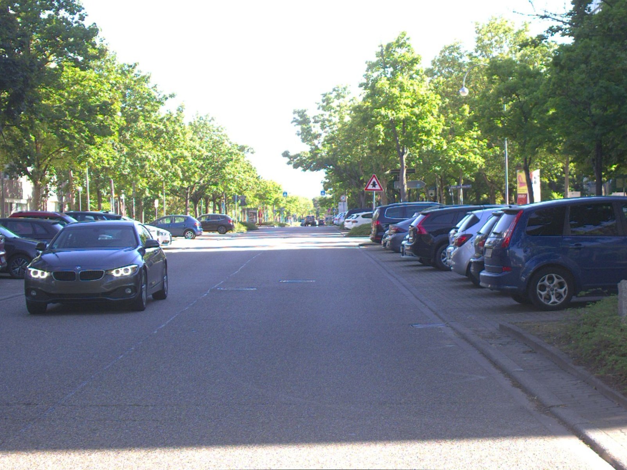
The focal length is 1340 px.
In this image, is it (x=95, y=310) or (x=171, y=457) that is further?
(x=95, y=310)

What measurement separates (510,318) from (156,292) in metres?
5.71

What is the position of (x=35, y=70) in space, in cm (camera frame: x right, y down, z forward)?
(-927, -546, 4483)

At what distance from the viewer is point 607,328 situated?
527 inches

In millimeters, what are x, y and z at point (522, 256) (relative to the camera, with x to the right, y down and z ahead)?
(2944, 299, 18927)

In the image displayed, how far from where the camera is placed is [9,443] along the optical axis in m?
8.94

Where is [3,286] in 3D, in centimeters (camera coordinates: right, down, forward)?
(-656, 108, 2846)

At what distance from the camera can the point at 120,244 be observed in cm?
2367

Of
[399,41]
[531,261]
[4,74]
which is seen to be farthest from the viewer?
[399,41]

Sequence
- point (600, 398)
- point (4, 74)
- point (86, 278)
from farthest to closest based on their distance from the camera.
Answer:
point (4, 74) → point (86, 278) → point (600, 398)

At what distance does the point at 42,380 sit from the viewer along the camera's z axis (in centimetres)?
1230

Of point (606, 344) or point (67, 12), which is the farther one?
point (67, 12)

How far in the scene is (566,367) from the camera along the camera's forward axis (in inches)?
494

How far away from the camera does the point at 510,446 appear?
28.6 feet

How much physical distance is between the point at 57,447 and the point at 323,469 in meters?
1.86

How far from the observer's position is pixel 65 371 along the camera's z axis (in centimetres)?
1279

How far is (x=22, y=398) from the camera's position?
11116 mm

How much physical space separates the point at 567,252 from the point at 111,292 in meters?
6.95

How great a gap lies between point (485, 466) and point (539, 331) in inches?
294

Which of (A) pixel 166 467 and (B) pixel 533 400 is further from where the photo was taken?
(B) pixel 533 400

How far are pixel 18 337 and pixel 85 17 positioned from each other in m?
37.9

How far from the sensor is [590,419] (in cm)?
969

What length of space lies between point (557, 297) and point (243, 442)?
35.1ft
